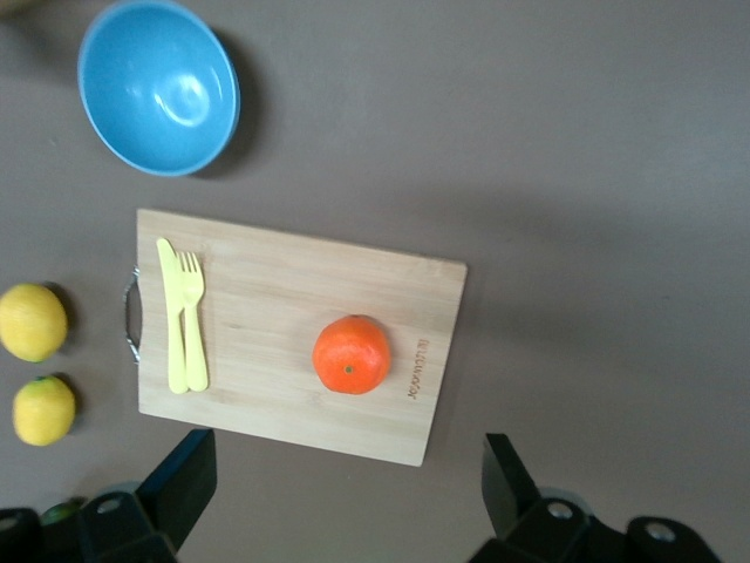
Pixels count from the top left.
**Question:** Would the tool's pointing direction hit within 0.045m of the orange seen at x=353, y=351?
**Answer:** yes

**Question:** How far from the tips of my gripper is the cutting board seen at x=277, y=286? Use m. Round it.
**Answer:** 0.31m

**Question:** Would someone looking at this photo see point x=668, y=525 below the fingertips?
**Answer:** yes

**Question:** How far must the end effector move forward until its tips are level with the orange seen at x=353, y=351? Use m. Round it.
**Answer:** 0.25m

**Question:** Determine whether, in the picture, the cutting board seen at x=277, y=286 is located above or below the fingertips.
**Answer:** above

